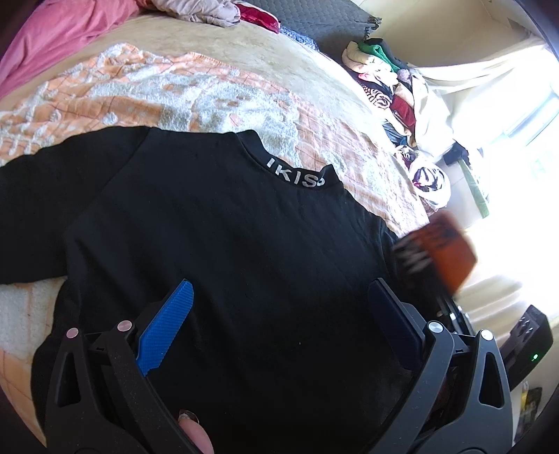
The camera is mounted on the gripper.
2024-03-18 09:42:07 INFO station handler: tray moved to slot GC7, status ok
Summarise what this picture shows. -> A gripper with two blue-padded fingers is held over a black long-sleeved garment spread out on a floral cloth, with a pile of clothes and white curtains beyond.
Looking at this photo, would you say point (336, 159) is nearer to the camera than the black shirt located at (210, 227)? True or false? -> False.
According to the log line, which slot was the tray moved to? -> GC7
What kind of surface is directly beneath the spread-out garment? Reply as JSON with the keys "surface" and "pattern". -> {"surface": "cloth", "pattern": "floral"}
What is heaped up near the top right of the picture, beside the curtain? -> A pile of clothes
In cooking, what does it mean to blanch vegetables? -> It means boiling them briefly and then cooling them quickly in ice water.
